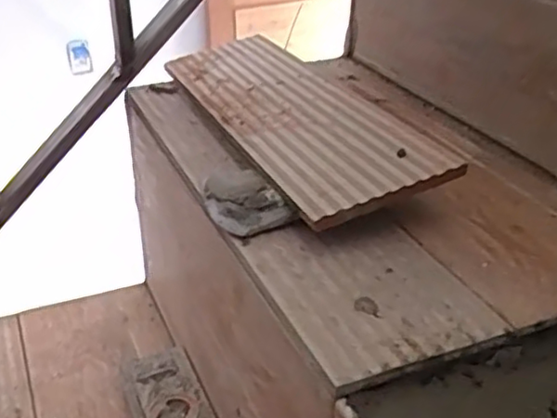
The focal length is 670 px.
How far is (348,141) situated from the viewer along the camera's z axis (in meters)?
0.447

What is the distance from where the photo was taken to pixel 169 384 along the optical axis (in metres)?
0.560

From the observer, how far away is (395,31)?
60.5 centimetres

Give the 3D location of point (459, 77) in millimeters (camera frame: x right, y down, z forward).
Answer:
(165, -120, 616)

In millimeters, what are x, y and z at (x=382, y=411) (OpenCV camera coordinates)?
(46, 89, 297)

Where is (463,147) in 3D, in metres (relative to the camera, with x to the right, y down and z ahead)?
(0.142, -0.047, 0.517)

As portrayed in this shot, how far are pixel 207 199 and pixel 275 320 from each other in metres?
0.108

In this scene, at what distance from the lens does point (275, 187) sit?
16.42 inches

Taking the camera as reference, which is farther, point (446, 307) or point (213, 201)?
point (213, 201)

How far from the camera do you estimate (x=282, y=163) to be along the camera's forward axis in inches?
17.39

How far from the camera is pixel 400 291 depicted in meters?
0.357

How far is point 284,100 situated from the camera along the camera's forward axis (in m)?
0.524

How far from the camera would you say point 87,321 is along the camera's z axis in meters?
0.670

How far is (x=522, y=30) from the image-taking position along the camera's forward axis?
1.615ft

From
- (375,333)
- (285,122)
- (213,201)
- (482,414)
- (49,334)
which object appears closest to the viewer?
(482,414)

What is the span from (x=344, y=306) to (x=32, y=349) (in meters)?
0.407

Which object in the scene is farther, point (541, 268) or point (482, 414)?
point (541, 268)

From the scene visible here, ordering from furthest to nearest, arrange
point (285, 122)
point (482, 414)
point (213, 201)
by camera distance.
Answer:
point (285, 122) > point (213, 201) > point (482, 414)

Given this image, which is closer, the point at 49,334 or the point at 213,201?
the point at 213,201

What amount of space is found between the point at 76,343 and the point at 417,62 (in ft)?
1.373

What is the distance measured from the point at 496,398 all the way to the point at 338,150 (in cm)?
19.1

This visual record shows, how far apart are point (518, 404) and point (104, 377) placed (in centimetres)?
39.9

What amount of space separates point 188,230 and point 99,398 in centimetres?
19.7
